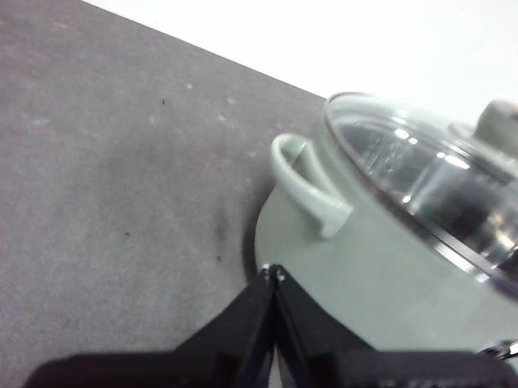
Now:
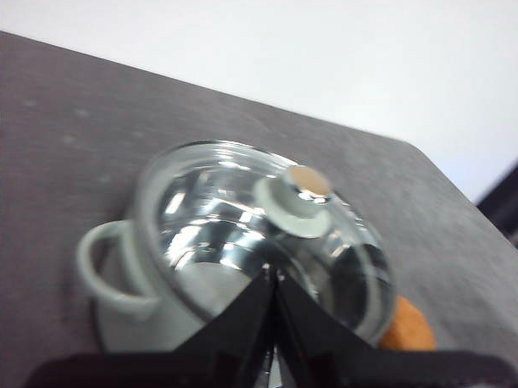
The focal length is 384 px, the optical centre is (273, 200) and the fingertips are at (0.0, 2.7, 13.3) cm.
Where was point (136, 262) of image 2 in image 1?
[325, 170]
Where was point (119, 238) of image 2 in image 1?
[302, 153]
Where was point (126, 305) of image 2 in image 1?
[319, 204]
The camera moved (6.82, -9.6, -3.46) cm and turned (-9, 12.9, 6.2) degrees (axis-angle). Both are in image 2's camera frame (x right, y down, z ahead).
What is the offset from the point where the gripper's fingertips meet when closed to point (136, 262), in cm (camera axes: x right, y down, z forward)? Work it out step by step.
Match in image 1: (325, 170)
Lens distortion: small
Without the rotation = (325, 170) rotated by (9, -12.9, -6.2) degrees = (231, 107)
Disparity in y = 107 - 262 = -155 px
Pixels from centre = 107 - 200 = -93 px
Depth = (focal length * move down - pixels from centre * move ahead) / disparity = (384 * (-9.6) - (-93) * (-3.46)) / (-155) = (-3686.4 - 321.78) / (-155) = -4008.18 / (-155) = 25.9 cm
Right of the camera = (x - centre x) * depth / focal length = (136 - 273) * 25.9 / 384 = -9.2 cm
Down from the camera = (y - centre y) * depth / focal length = (262 - 200) * 25.9 / 384 = 4.2 cm
From the fingertips = (right, down, depth) - fingertips = (-9.2, 4.2, 25.9) - (0.0, 2.7, 13.3) = (-9.2, 1.5, 12.6) cm
Would the fingertips close on that exact spot? no
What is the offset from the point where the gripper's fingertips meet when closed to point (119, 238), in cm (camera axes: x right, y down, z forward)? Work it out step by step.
Match in image 1: (302, 153)
Lens distortion: small
Without the rotation = (302, 153) rotated by (9, -12.9, -6.2) degrees = (206, 91)
Disparity in y = 91 - 238 = -147 px
Pixels from centre = 91 - 200 = -109 px
Depth = (focal length * move down - pixels from centre * move ahead) / disparity = (384 * (-9.6) - (-109) * (-3.46)) / (-147) = (-3686.4 - 377.14) / (-147) = -4063.54 / (-147) = 27.6 cm
Right of the camera = (x - centre x) * depth / focal length = (119 - 273) * 27.6 / 384 = -11.1 cm
Down from the camera = (y - centre y) * depth / focal length = (238 - 200) * 27.6 / 384 = 2.7 cm
From the fingertips = (right, down, depth) - fingertips = (-11.1, 2.7, 27.6) - (0.0, 2.7, 13.3) = (-11.1, 0.0, 14.3) cm
Would the fingertips close on that exact spot? no
